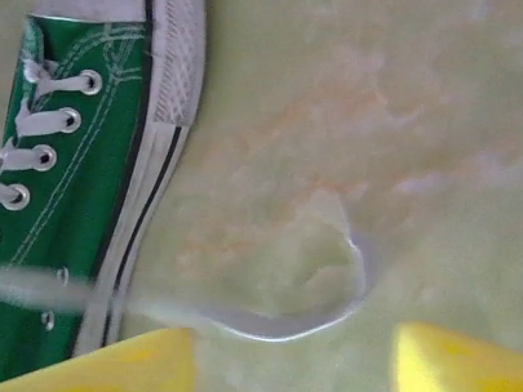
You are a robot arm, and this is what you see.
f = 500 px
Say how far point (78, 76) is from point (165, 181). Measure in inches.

2.2

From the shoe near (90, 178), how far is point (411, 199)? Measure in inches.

4.7

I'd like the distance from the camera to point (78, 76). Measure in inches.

7.5

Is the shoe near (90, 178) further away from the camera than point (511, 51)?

Yes.

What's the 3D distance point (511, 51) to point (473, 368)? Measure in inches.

4.8

